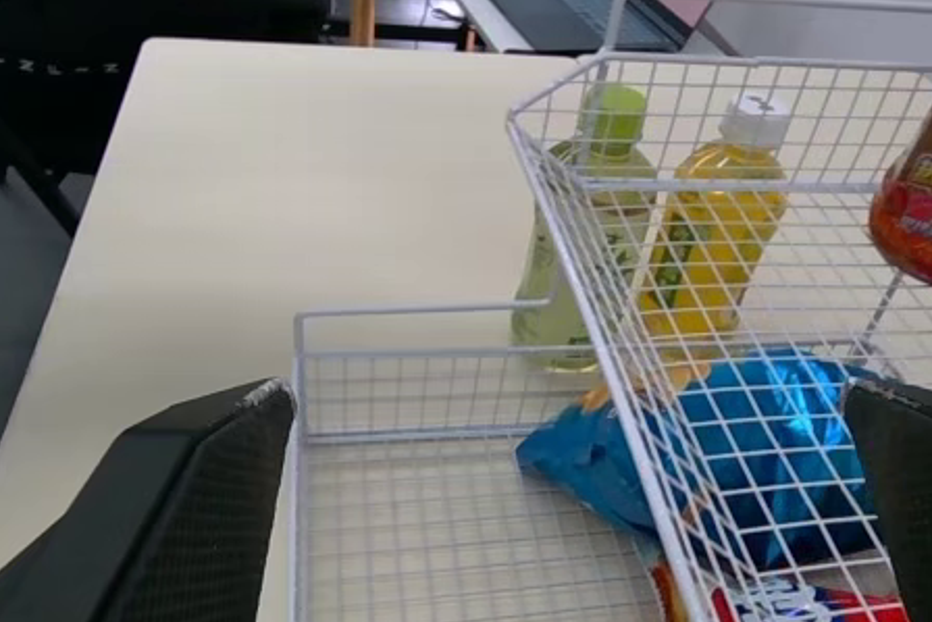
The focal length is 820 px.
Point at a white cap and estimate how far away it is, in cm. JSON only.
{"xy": [754, 121], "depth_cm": 37.2}
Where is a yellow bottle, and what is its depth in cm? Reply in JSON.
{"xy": [712, 231], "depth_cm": 38.9}
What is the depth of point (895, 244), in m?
0.290
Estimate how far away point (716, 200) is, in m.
0.377
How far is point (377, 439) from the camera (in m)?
0.389
